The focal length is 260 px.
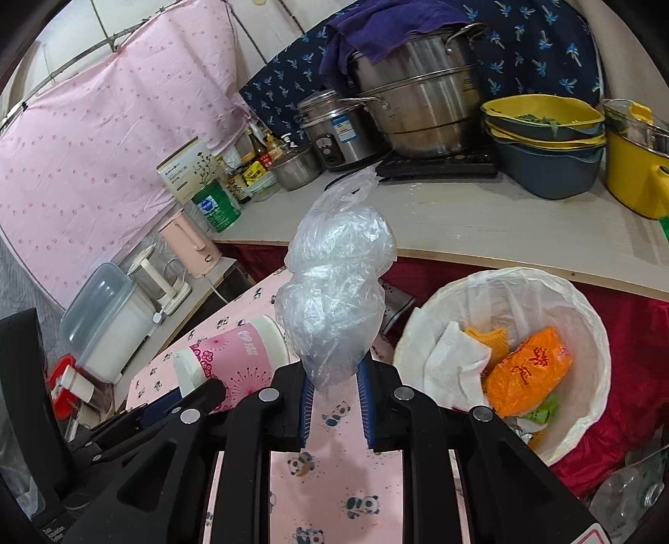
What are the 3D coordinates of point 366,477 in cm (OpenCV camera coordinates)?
(3.0, 19.3, 20.2)

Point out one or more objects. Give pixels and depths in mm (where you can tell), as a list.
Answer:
- bin [586,318]
- crumpled plastic bag [335,293]: 112 mm

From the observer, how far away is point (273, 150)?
1.030m

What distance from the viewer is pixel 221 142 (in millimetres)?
1035

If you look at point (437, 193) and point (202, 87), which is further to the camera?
point (202, 87)

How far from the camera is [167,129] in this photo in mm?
814

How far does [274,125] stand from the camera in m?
1.113

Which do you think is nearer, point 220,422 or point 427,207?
point 220,422

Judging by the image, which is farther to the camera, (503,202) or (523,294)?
(503,202)

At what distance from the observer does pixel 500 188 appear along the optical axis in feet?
1.240

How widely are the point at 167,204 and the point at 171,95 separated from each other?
1.715 feet

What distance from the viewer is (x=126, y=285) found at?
0.690 metres

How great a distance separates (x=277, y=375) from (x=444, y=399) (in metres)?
0.285

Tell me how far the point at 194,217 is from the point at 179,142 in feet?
1.274

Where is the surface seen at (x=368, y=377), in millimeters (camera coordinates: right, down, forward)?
(12, 35, 89)

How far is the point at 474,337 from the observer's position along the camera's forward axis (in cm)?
31.5

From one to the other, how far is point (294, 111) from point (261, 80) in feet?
0.744

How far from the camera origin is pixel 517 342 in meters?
0.325
